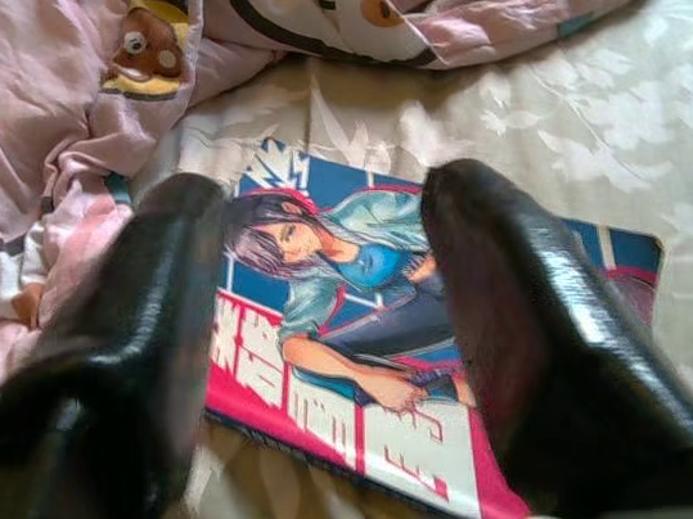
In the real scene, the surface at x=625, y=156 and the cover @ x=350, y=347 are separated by 20 centimeters, point to point.
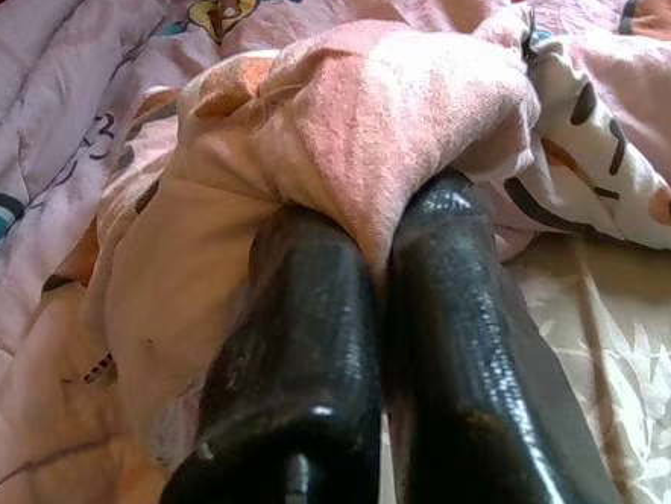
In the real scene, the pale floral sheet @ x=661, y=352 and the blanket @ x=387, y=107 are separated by 34 centimeters, point to point.
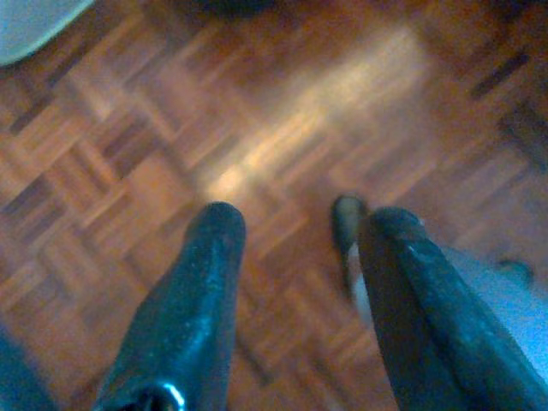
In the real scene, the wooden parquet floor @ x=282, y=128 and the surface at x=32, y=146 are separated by 51 centimeters, point to point.
